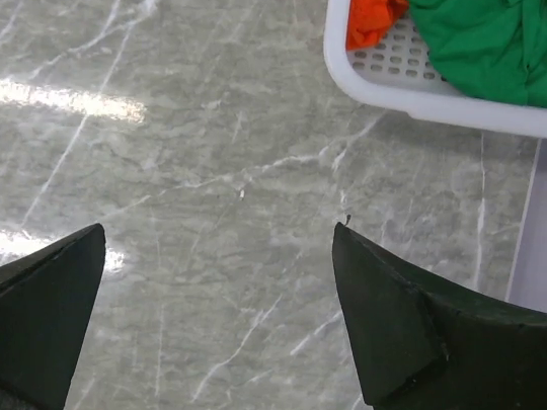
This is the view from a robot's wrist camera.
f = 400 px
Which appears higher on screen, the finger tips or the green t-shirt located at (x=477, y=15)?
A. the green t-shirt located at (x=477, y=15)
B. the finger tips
A.

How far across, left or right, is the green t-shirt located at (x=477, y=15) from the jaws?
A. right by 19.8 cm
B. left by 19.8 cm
A.

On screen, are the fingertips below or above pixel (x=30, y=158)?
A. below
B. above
A.

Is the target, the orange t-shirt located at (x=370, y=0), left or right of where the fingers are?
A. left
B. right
B.

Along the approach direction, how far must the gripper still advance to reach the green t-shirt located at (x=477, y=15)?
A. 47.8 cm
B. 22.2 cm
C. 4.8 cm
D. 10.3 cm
B.

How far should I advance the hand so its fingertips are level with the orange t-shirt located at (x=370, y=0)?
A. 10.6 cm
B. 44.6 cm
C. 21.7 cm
C.

